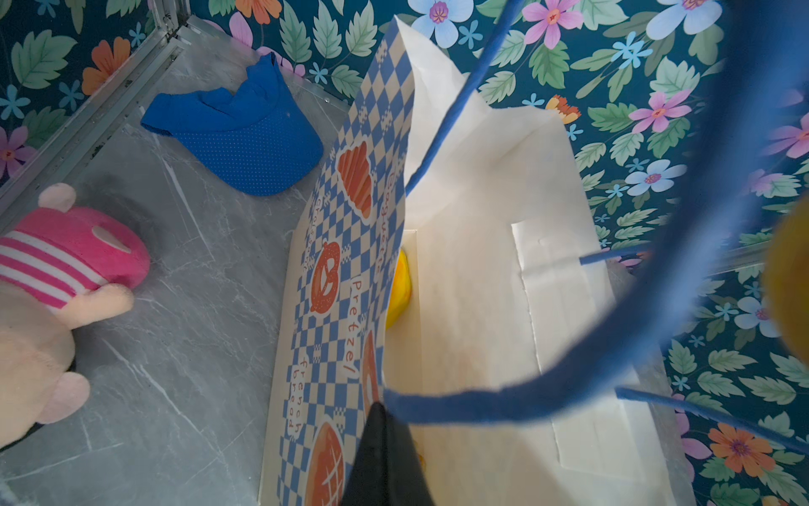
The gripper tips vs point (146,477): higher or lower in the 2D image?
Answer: higher
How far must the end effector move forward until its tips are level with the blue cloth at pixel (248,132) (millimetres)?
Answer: roughly 331 millimetres
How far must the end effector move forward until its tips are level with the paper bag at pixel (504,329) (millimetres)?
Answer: roughly 103 millimetres
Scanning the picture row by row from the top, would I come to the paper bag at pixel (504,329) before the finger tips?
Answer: yes
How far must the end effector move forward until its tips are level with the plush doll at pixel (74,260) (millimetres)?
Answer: roughly 139 millimetres
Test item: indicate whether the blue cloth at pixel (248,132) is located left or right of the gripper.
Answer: left
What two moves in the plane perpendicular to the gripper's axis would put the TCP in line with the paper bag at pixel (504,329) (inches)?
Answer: right 3.4 inches; down 2.1 inches
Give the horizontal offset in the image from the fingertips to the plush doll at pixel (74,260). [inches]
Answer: left 9.8 inches
